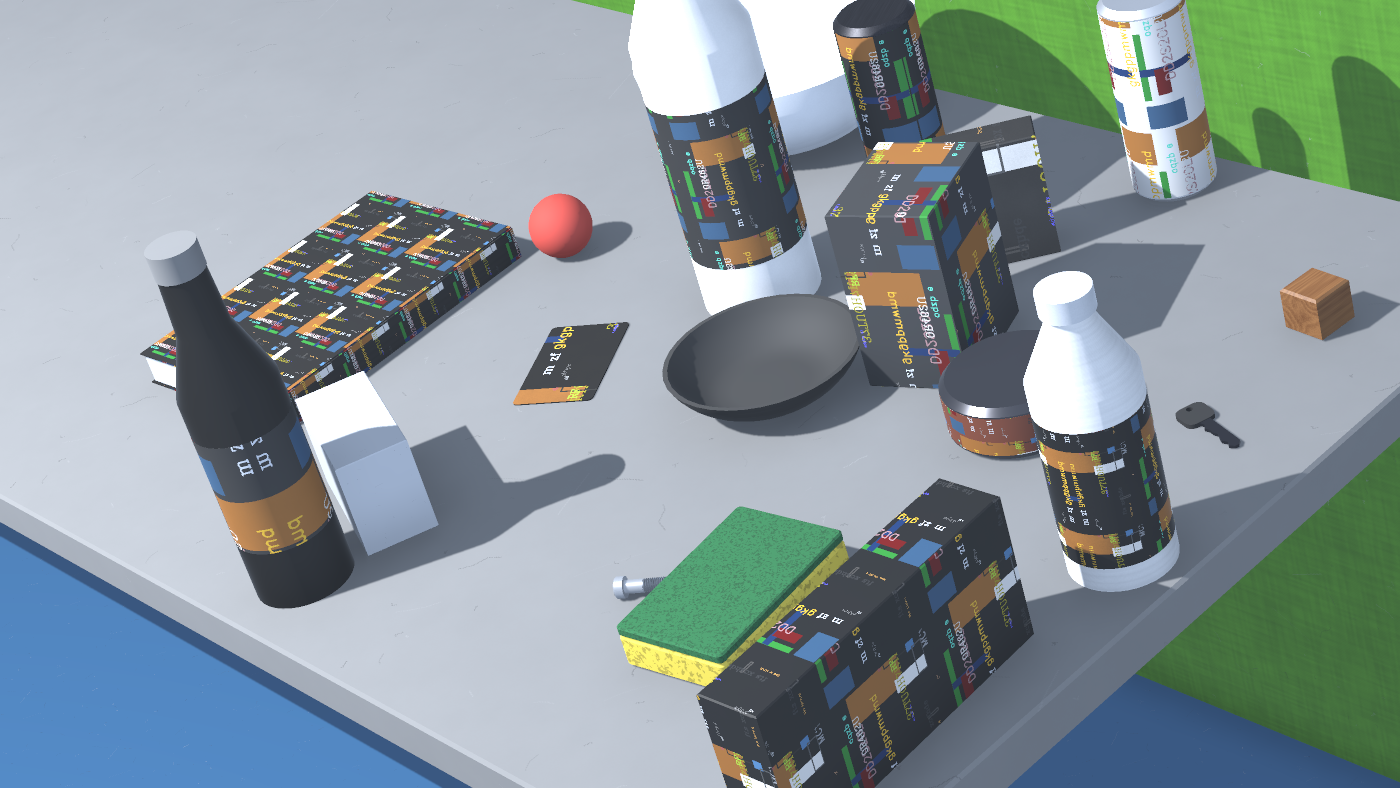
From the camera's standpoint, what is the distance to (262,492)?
65.59 inches

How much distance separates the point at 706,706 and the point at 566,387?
1.547 feet

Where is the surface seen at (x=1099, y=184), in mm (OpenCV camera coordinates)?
(254, -133, 1876)

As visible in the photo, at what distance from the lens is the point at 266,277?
6.597ft

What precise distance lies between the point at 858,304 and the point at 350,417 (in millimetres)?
308

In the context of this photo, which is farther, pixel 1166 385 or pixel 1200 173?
pixel 1200 173

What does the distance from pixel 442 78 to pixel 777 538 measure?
0.78 meters

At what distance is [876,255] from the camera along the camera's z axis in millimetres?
1687

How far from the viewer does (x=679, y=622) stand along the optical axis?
1556mm

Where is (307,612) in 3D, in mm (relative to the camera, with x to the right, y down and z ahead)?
(-226, 126, 1702)

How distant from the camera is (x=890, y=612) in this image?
4.676 feet

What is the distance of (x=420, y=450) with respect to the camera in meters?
1.82

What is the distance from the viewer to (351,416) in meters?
1.75

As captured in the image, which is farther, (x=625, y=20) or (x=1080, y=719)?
(x=625, y=20)

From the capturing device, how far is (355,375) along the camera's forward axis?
178.7 centimetres

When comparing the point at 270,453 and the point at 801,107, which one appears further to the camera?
the point at 801,107

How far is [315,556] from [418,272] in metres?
0.32
